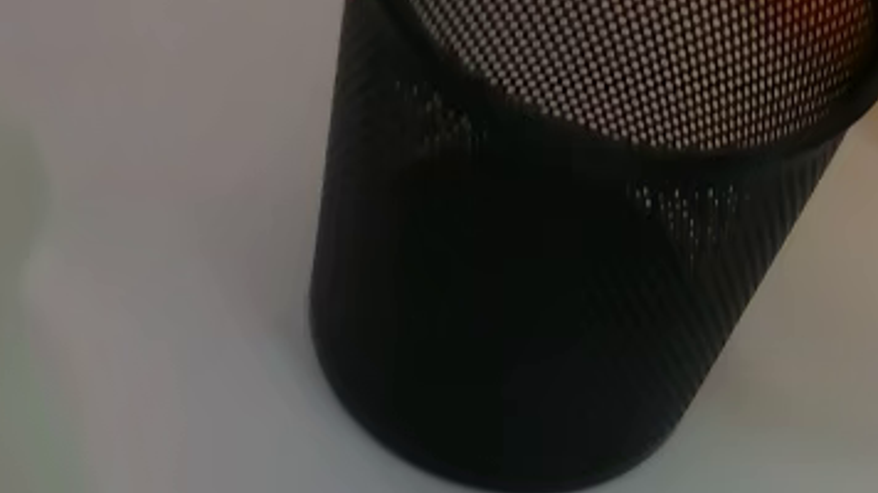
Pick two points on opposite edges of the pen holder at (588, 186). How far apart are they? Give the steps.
Physical size ≈ 7.9 cm
Opposite edges: (326, 151), (813, 190)
Apparent size = √((813 − 326)² + (190 − 151)²) = 489 px
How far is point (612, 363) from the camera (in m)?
0.25
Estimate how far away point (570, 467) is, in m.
0.28
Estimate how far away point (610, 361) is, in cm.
24.7
